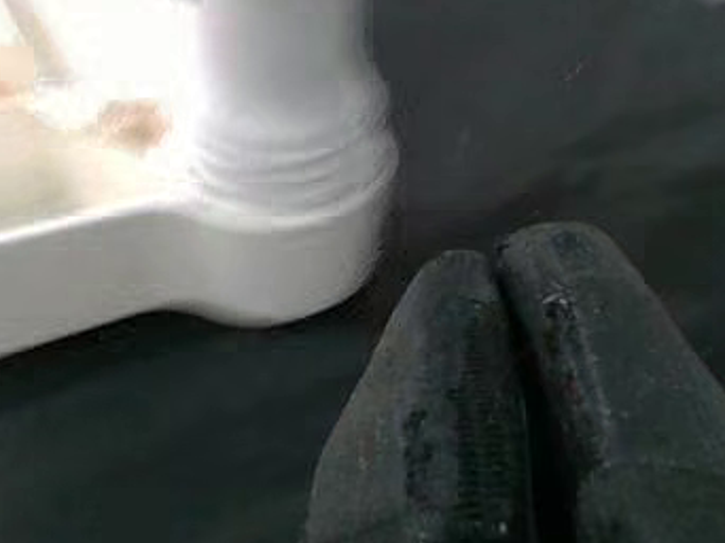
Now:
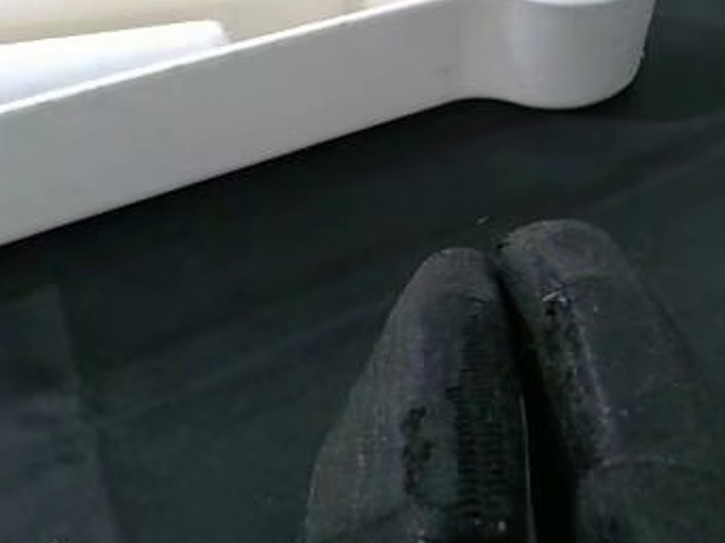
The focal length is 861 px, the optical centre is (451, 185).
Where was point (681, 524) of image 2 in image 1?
on the gripper
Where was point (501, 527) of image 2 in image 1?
on the gripper
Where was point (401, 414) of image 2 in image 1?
on the gripper
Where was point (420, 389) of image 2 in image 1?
on the gripper
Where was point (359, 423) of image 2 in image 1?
on the gripper
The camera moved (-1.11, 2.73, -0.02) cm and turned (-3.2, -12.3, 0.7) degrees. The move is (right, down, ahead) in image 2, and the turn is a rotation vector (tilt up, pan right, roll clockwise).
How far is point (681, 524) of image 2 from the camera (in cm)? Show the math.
Match in image 1: it moves with the camera, so can't triangulate
Depth ~ 5.6 cm
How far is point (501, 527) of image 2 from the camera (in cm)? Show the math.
Match in image 1: it moves with the camera, so can't triangulate
Depth ~ 6.0 cm
